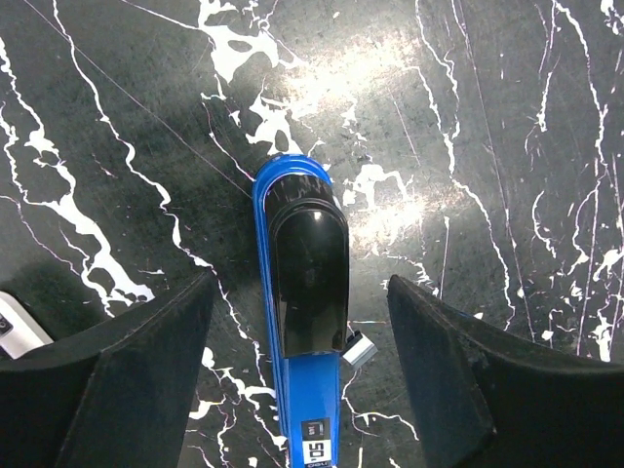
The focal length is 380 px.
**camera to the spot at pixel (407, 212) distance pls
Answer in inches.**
7.5in

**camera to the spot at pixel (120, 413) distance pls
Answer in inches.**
3.1in

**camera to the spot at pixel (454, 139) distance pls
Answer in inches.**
7.2in

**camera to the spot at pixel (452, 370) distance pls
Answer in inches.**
3.3in

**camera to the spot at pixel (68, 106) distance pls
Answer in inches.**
6.2in

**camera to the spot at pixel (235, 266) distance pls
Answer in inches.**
7.4in

